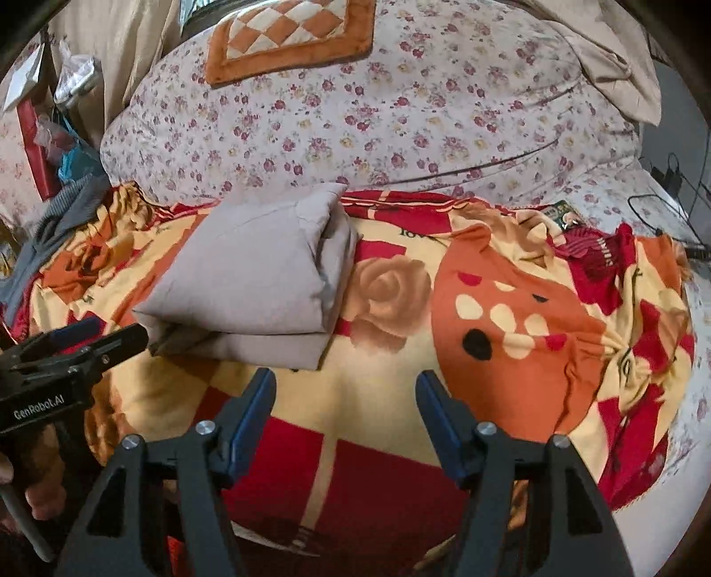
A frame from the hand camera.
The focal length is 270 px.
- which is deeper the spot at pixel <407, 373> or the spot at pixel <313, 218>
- The spot at pixel <313, 218>.
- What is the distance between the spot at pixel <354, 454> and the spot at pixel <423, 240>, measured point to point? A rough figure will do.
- 11 inches.
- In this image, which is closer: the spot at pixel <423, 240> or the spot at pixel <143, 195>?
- The spot at pixel <423, 240>.
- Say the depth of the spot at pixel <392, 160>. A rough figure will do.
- 18 inches.
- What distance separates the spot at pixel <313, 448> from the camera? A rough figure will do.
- 7 inches.
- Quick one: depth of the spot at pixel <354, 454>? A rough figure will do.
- 7 inches.
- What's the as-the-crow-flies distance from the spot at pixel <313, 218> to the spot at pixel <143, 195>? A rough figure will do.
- 26 inches.
